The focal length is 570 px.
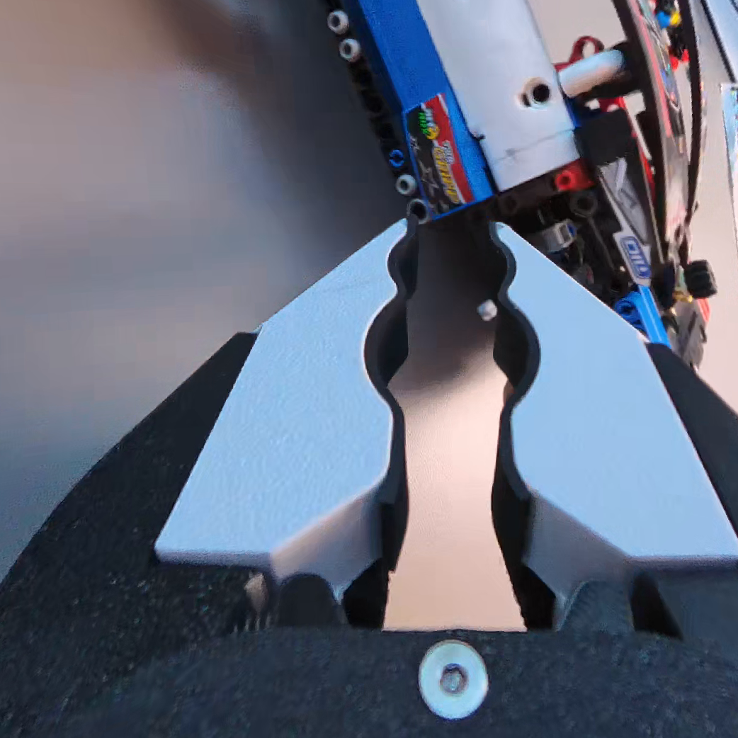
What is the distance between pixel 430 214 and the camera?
0.154 metres

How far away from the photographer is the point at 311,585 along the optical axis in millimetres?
65

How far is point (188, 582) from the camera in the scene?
0.069 meters

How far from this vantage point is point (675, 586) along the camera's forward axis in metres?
0.060

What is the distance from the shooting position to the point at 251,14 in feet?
0.558

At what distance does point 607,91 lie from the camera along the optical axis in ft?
0.442

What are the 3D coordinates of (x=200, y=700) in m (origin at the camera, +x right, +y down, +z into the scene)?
(-0.013, 0.027, 0.056)

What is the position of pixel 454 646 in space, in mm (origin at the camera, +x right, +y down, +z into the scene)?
(9, 25, 56)

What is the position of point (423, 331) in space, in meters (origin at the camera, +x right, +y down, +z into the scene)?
(0.020, -0.015, 0.194)

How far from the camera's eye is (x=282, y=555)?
0.069 m

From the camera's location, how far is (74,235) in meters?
0.144

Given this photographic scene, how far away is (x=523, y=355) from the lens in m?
0.096
